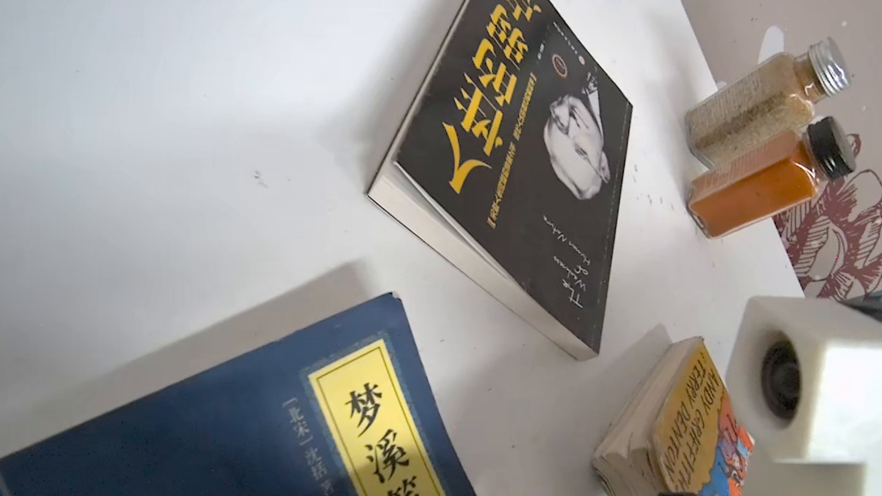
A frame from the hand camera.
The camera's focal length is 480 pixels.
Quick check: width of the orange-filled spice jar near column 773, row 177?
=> 48 mm.
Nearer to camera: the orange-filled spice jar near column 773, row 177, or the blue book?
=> The blue book.
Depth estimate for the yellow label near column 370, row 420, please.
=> 169 mm.
